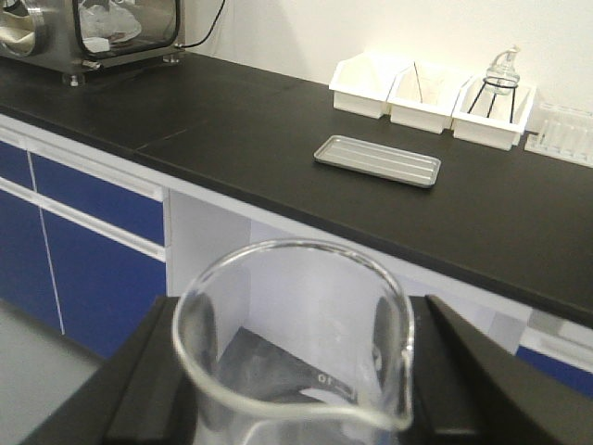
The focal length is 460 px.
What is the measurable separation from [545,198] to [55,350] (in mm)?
1413

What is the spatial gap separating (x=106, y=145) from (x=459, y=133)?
790 mm

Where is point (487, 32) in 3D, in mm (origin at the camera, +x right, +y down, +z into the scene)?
(488, -448, 1184)

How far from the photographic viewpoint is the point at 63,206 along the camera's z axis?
1.05 metres

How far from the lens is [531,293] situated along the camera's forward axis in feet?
2.03

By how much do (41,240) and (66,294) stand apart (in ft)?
0.52

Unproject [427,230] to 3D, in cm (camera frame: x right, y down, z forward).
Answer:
(20.6, 3.5, 72.5)

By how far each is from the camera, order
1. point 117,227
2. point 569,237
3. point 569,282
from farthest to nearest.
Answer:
point 117,227
point 569,237
point 569,282

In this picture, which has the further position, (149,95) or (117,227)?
(149,95)

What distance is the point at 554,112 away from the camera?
41.83 inches

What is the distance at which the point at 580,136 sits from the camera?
1.06 metres

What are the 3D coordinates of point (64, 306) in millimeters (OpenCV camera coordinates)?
(-619, 262, 1232)

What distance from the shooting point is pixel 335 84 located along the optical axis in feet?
3.89

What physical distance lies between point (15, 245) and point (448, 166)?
43.39 inches

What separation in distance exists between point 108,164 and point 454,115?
768 mm

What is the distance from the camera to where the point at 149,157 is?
85.6 centimetres

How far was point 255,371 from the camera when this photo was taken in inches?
5.17

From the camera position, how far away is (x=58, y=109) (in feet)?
3.31

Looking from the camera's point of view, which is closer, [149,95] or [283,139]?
[283,139]

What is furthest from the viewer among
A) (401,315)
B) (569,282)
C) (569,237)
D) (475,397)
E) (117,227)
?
(117,227)

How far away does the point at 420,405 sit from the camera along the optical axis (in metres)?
0.08

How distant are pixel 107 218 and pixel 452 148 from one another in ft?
2.57

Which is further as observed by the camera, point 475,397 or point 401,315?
point 401,315
